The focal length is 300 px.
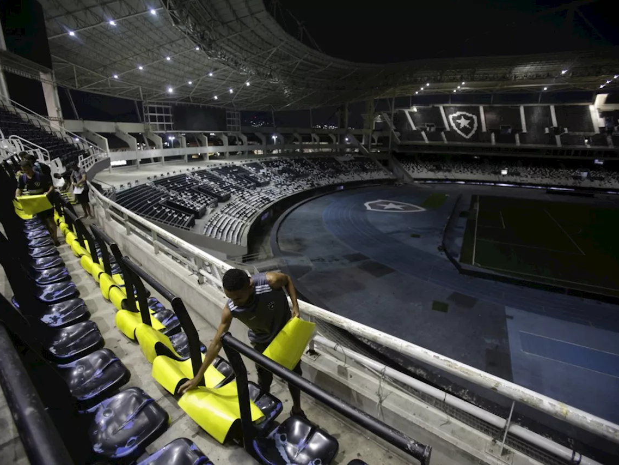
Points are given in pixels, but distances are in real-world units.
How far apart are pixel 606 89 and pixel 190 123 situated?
175 ft

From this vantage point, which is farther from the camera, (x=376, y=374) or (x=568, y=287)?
(x=568, y=287)

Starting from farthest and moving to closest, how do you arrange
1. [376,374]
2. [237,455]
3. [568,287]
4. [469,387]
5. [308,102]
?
1. [308,102]
2. [568,287]
3. [469,387]
4. [376,374]
5. [237,455]

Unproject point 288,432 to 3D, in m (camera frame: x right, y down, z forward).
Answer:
(-0.16, 1.42, 2.11)

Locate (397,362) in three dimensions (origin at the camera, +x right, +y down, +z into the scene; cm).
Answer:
(251, 372, 860)

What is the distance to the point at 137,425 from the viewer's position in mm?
2114

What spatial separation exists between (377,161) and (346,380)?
4758 centimetres

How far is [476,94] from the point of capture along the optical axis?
46719 mm

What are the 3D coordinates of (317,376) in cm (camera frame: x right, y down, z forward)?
(7, 140, 289)

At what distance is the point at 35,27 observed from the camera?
593 inches

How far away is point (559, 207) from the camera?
28317mm

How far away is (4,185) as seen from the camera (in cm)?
497

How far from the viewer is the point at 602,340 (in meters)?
9.72

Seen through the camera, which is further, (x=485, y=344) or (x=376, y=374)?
(x=485, y=344)

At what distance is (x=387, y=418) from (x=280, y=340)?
112 centimetres

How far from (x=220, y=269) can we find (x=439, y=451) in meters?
2.97

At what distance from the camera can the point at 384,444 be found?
231 cm

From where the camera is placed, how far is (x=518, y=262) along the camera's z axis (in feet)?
51.4

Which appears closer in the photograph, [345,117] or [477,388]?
[477,388]

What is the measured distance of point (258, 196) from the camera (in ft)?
85.3

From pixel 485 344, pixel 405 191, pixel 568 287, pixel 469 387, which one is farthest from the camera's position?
pixel 405 191

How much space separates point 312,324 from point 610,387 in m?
9.87

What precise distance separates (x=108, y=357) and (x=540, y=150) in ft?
170
